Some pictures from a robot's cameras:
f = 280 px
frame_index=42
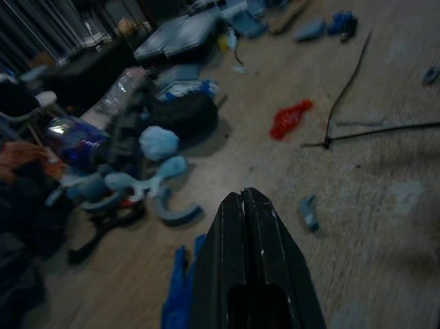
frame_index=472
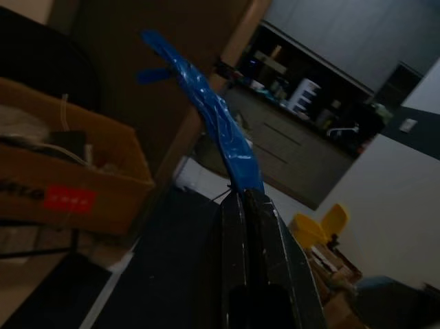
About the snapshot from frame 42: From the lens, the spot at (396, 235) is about 186 mm away.
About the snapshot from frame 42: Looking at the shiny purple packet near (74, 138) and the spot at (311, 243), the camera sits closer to the spot at (311, 243).
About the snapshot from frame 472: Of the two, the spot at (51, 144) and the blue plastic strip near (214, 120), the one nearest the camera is the blue plastic strip near (214, 120).
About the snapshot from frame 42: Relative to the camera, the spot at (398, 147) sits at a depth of 229 mm.
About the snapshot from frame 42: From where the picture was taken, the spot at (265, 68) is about 411 mm away.
